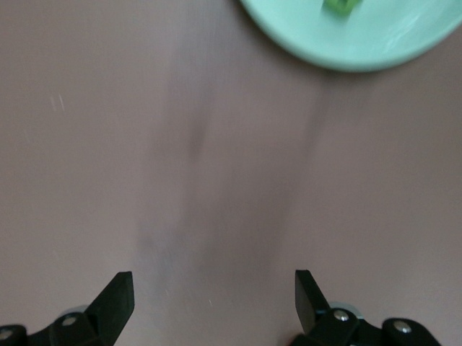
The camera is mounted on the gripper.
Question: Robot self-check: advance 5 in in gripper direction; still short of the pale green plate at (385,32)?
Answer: No.

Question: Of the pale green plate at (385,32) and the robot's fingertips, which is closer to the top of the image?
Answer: The pale green plate at (385,32).

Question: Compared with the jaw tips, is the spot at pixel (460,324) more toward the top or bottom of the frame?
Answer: Bottom.

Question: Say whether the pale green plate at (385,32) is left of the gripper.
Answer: No.

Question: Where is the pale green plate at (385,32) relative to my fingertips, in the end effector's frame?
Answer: Right 4.9 in, up 6.3 in, forward 2.3 in.

